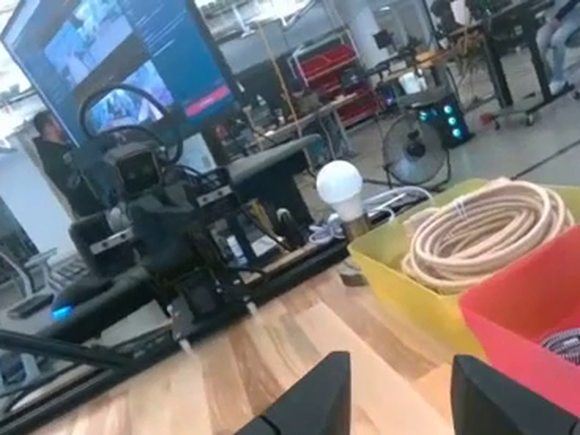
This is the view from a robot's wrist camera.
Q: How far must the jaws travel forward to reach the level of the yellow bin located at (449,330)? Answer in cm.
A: 29.6 cm
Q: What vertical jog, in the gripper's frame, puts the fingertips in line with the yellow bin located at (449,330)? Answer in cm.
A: down by 12.9 cm
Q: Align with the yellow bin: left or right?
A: right
